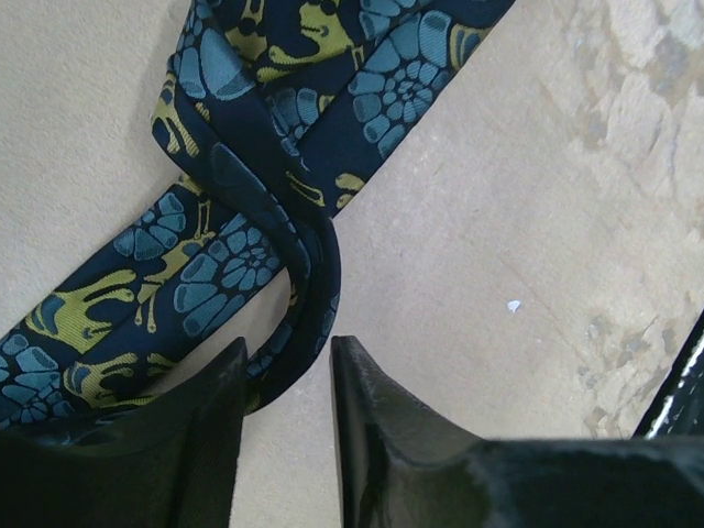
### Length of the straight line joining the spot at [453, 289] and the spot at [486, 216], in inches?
approx 1.3 in

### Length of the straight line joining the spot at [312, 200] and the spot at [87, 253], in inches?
approx 3.0 in

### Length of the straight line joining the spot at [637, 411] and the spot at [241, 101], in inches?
approx 9.1 in

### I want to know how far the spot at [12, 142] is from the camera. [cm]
Around 14.1 cm.

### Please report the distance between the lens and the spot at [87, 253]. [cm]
The spot at [87, 253] sits about 15.2 cm away.

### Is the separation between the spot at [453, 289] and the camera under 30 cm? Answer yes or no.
Yes.

